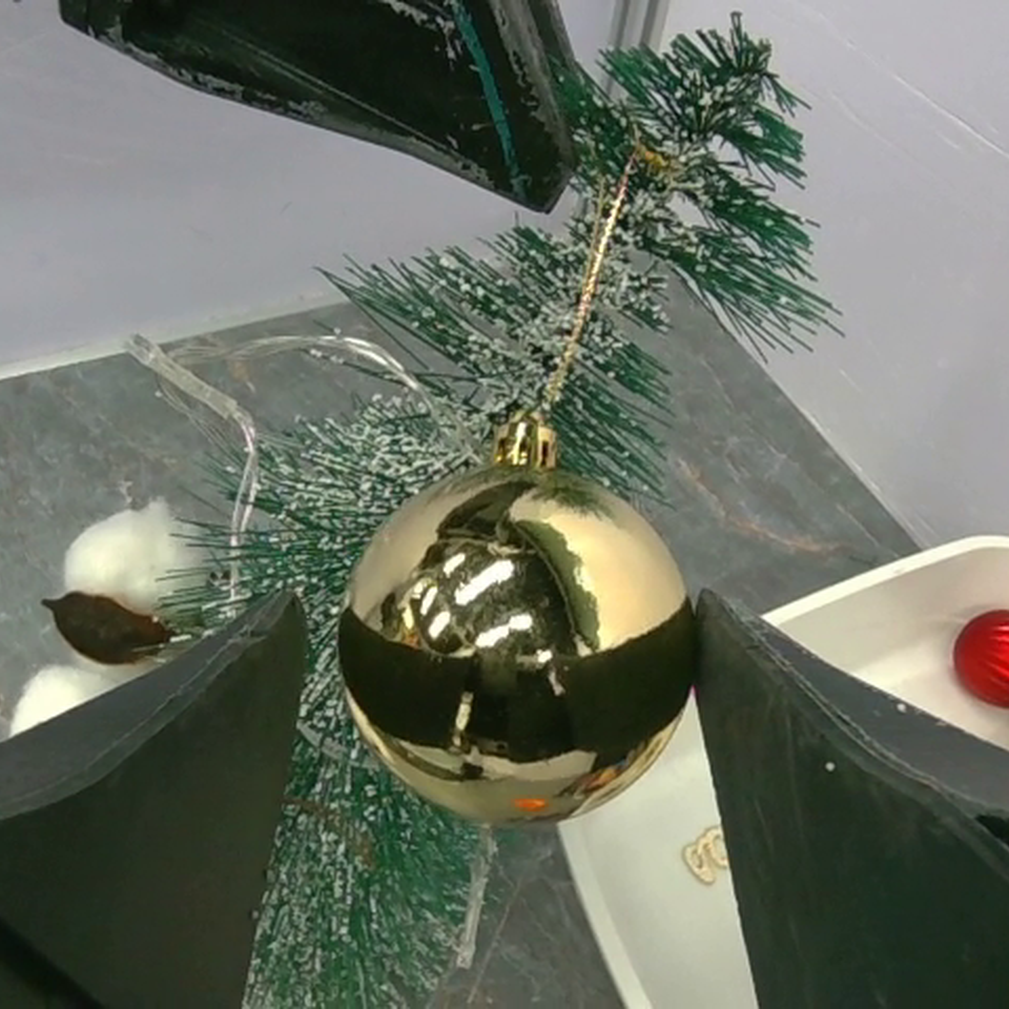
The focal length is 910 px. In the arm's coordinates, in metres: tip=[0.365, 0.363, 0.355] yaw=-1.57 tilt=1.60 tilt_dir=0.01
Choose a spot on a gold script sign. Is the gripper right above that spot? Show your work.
Gold script sign: pixel (705, 867)
Spot straight below the gripper: (499, 612)
Gap right in the picture ≈ 0.147 m
Gap up in the picture ≈ 0.079 m, after correcting for the viewing angle (in raw pixels, the point is below the landing spot)
Picture right, in the arm's axes = (cos(yaw), sin(yaw)) = (cos(-1.57), sin(-1.57)) = (0.001, -1.000)
Picture up, in the arm's axes = (-sin(yaw), cos(yaw)) = (1.000, 0.001)
Move = gap right * picture right + gap up * picture up = 0.147 * (0.001, -1.000) + 0.079 * (1.000, 0.001) = (0.079, -0.147) m
New position = tip + move = (0.365, 0.363) + (0.079, -0.147) = (0.444, 0.216) m
Length of the move = sqrt(0.079^2 + (-0.147)^2) = 0.167 m
Lined up (within 0.02 m)? 0.167 >= 0.02, so no
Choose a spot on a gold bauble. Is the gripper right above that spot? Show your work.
Gold bauble: pixel (520, 621)
Spot straight below the gripper: (499, 612)
Gap right in the picture ≈ 0.000 m
Gap up in the picture ≈ -0.017 m
Picture right, in the arm's axes = (cos(yaw), sin(yaw)) = (cos(-1.57), sin(-1.57)) = (0.001, -1.000)
Picture up, in the arm's axes = (-sin(yaw), cos(yaw)) = (1.000, 0.001)
Move = gap right * picture right + gap up * picture up = 0.000 * (0.001, -1.000) + (-0.017) * (1.000, 0.001) = (-0.017, 0.000) m
New position = tip + move = (0.365, 0.363) + (-0.017, 0.000) = (0.348, 0.363) m
Length of the move = sqrt((-0.017)^2 + 0.000^2) = 0.017 m
Lined up (within 0.02 m)? 0.017 < 0.02, so yes
